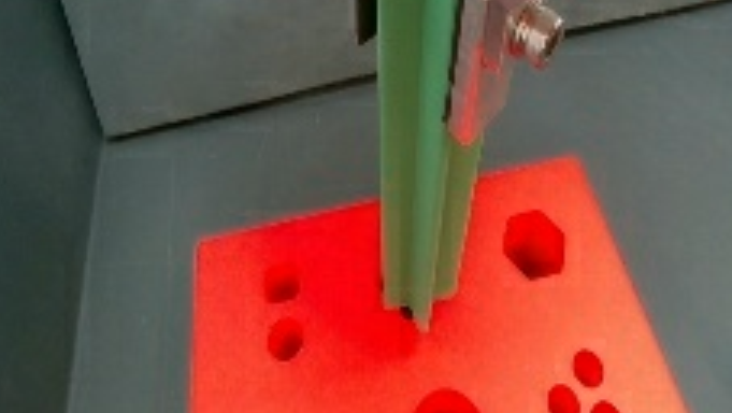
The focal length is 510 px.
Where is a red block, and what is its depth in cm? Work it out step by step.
Position in the image: (562, 404)
Edge pixels: (195, 366), (665, 366)
Span in pixels = 665 - 195 = 470 px
Actual span ~ 23.3 cm
Distance = focal length * actual span / span in pixels = 510 * 23.3 / 470 = 25.3 cm
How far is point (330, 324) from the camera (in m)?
0.261
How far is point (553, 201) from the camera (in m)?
0.297
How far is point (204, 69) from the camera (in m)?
0.391
